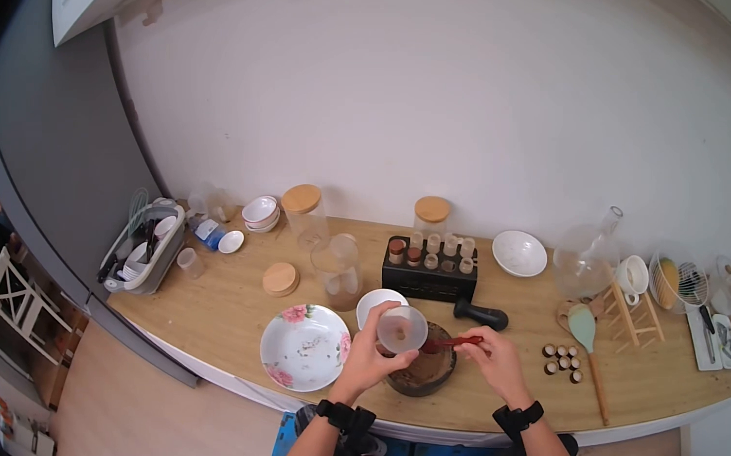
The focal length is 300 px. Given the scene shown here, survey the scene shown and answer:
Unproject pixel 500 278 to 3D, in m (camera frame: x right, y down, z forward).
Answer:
(0.340, 0.128, 0.696)

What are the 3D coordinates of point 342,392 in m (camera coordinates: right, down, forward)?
(-0.039, 0.225, 0.369)

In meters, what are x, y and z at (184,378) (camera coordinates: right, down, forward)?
(-0.996, 0.762, 1.223)

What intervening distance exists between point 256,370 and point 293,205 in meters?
0.391

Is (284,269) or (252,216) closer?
(284,269)

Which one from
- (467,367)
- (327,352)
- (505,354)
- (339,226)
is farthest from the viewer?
(339,226)

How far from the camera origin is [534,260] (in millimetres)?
673

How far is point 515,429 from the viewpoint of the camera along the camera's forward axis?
32.0 centimetres

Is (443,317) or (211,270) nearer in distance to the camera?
(443,317)

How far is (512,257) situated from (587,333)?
11.28 inches

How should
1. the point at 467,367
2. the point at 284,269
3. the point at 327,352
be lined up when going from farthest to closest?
the point at 284,269, the point at 327,352, the point at 467,367

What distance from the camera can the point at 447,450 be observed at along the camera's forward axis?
0.841 metres

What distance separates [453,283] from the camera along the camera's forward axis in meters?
0.620

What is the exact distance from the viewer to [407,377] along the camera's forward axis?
0.477m

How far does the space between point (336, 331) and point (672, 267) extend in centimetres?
95.9

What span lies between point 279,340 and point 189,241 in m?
0.512

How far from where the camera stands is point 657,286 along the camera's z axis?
1.802ft

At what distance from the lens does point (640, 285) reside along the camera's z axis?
525mm

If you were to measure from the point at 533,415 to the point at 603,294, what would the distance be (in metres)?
0.508

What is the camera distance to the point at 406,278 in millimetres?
645

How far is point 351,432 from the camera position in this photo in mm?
371

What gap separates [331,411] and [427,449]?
2.697 ft

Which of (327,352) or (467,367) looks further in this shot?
(327,352)
